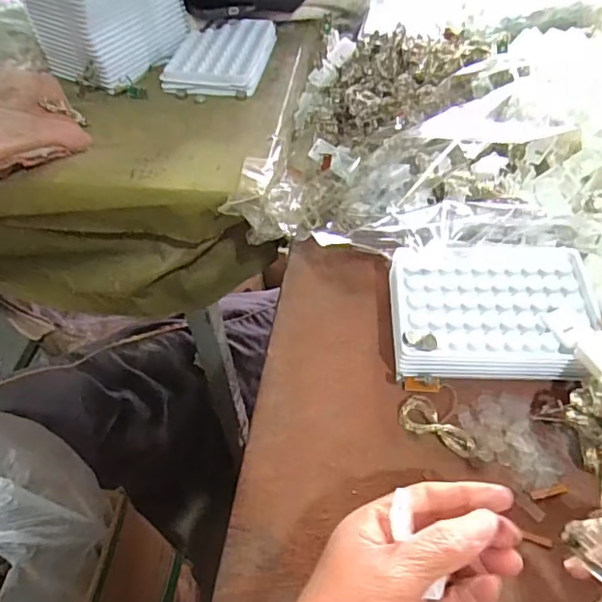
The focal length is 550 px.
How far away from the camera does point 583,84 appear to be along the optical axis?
46.6 cm

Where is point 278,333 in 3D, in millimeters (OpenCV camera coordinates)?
(-16, 23, 397)

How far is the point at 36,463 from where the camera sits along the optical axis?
17.45 inches

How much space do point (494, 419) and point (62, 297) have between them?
0.45 metres

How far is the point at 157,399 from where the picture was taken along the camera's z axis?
806mm

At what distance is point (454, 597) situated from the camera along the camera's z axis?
0.26 meters

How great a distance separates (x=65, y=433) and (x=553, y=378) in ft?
2.04

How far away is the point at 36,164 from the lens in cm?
46.4

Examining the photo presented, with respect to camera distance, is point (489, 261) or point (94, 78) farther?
point (94, 78)

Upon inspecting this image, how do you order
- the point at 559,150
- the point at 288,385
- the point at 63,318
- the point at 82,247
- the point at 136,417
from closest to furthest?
the point at 288,385
the point at 559,150
the point at 82,247
the point at 136,417
the point at 63,318

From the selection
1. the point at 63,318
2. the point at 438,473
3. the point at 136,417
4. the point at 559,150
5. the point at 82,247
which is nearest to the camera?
the point at 438,473

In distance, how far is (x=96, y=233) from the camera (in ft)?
1.61

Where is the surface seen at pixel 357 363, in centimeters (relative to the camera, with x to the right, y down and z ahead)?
(3.9, 4.3, 38.1)

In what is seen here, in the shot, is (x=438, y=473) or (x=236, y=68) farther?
(x=236, y=68)

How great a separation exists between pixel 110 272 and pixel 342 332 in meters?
0.26

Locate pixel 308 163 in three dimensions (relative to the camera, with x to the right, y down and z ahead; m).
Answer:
(0.007, -0.129, 0.516)

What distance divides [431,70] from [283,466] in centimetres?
39.1

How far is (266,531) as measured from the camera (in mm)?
308

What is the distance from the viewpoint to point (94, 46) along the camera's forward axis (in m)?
0.52

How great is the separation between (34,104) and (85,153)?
7.8 cm

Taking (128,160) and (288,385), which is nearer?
(288,385)

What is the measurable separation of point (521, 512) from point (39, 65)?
59.8cm

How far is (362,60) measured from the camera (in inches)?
21.29
